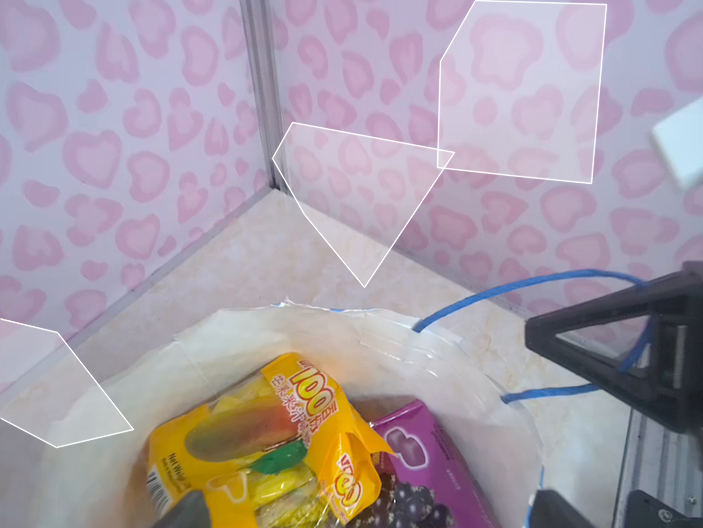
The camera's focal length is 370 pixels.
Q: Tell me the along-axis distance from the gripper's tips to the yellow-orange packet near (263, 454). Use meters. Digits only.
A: 0.136
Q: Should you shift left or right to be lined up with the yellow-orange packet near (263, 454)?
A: left
